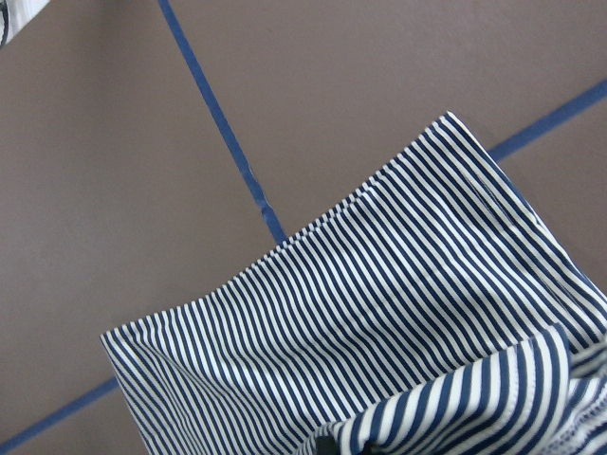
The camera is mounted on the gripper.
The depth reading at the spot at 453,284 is 273 mm.
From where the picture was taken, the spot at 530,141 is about 274 mm away.
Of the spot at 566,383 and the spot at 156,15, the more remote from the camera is the spot at 156,15.
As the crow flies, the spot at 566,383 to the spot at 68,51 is 515 mm.
